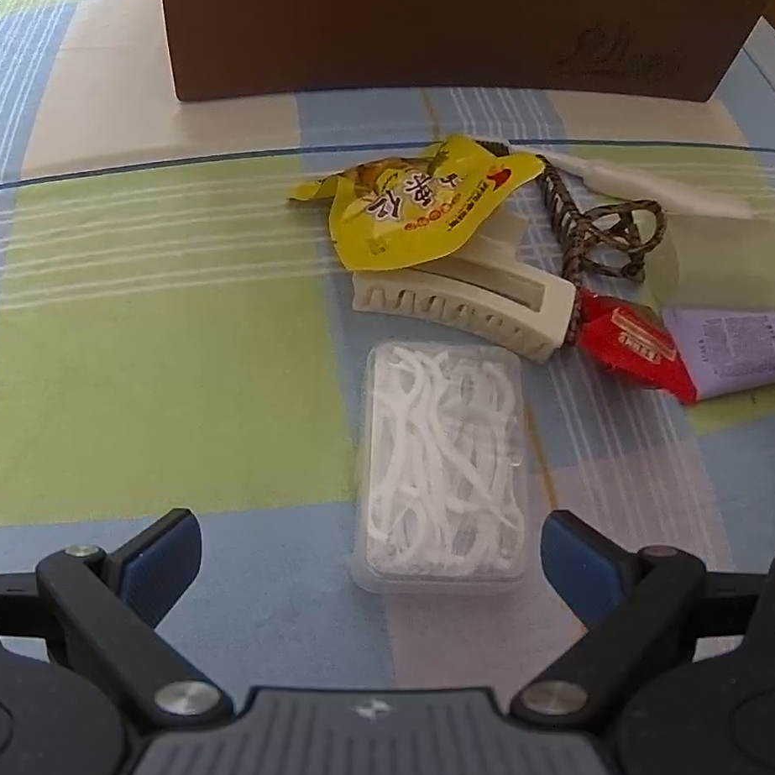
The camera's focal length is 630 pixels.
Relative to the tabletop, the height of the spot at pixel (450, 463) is 2.5 centimetres.
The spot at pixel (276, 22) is 4.8 centimetres above the tabletop.
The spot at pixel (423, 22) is 4.5 centimetres above the tabletop.
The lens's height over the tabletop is 21.9 centimetres.
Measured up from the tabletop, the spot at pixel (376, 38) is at 3.5 centimetres.
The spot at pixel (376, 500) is 2.6 centimetres above the tabletop.
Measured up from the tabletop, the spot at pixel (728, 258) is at 2.4 centimetres.
